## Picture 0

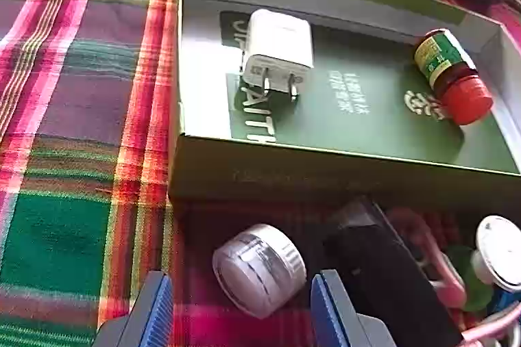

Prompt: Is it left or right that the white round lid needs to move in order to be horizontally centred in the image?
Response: left

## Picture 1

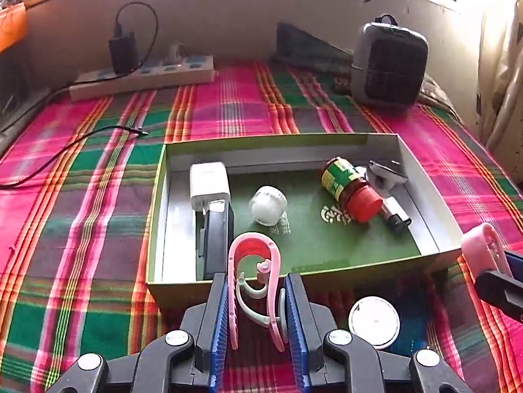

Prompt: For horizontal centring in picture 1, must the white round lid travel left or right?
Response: left

